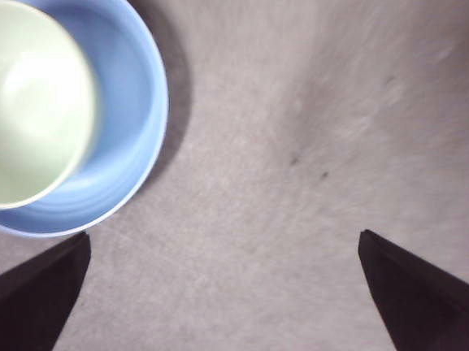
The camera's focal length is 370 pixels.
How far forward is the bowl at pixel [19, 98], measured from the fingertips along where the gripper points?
18.5 centimeters
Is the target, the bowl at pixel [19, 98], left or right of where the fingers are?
left
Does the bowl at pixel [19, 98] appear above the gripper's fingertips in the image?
yes
